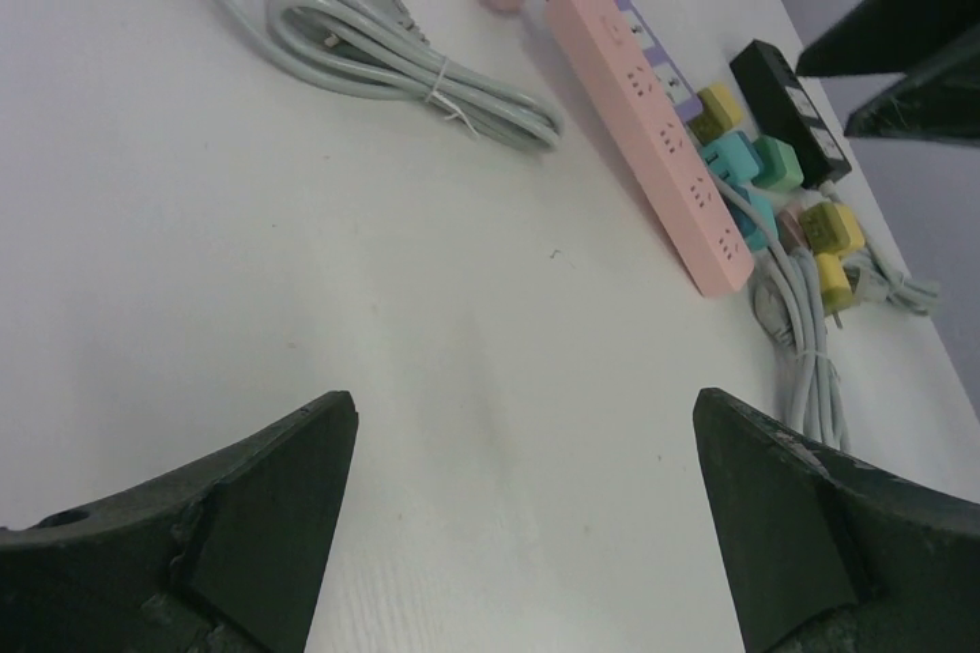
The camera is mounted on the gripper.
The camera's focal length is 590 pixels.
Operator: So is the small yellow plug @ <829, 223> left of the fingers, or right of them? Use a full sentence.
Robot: The small yellow plug @ <829, 223> is positioned to the gripper's right.
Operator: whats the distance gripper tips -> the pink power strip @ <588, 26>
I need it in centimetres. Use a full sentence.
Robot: The distance separating the pink power strip from the fingertips is 29.8 centimetres.
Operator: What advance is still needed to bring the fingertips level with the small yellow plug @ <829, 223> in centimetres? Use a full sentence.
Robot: The small yellow plug @ <829, 223> lies ahead of the gripper tips, along the gripper axis, by 28.2 centimetres.
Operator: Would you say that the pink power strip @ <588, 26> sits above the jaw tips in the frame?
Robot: Yes.
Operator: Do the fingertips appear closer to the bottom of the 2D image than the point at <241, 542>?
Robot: No.
